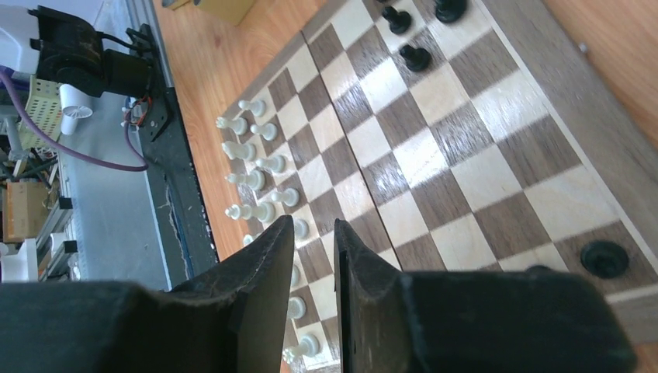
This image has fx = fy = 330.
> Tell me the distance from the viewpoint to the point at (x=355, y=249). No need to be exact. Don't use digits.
ten centimetres
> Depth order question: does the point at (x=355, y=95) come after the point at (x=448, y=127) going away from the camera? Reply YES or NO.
YES
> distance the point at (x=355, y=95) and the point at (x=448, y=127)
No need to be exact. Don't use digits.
eight centimetres
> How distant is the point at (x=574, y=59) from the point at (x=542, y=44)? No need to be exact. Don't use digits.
two centimetres
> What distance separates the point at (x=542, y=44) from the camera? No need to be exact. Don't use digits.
eighteen centimetres
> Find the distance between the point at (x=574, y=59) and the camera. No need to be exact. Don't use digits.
seventeen centimetres
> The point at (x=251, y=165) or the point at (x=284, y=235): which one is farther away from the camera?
the point at (x=251, y=165)
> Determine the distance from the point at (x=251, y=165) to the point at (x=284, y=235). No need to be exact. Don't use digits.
twenty-two centimetres
